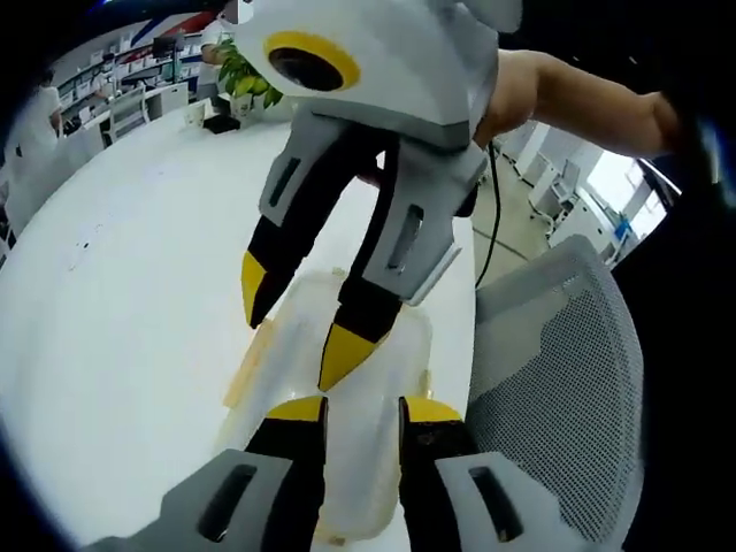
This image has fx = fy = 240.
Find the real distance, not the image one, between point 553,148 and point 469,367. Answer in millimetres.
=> 4244 mm.
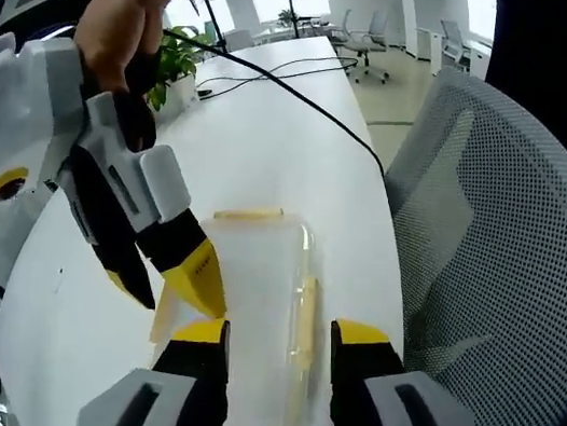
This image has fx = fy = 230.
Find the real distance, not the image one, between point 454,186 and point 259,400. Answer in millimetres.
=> 276 mm.
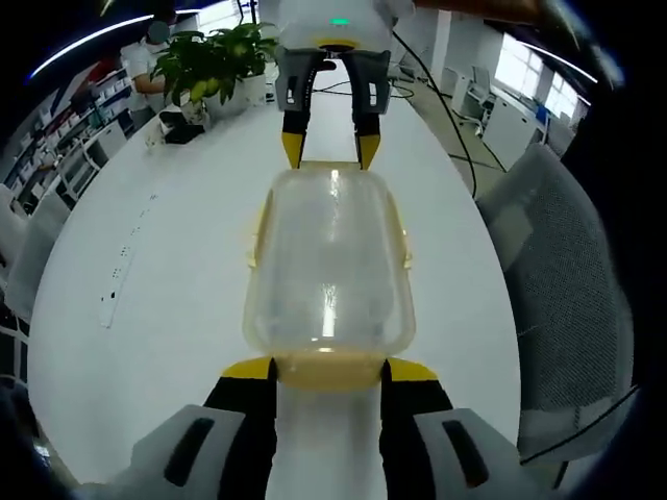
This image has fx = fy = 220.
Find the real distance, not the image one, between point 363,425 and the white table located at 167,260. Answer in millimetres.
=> 312 mm.
